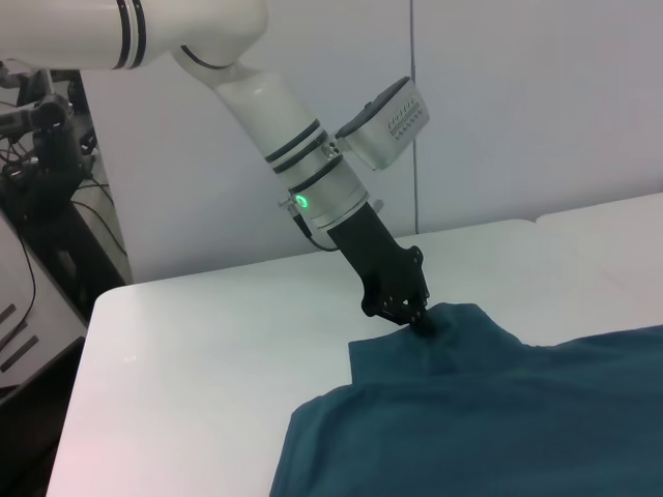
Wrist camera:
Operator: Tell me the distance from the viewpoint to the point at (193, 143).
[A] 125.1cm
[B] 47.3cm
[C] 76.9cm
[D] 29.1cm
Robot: C
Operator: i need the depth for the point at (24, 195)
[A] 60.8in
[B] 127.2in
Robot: A
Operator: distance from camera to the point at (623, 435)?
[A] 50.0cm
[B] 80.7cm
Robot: A
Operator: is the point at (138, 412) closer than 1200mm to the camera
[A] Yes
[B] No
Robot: A
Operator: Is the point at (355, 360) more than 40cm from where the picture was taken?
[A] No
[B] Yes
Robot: B
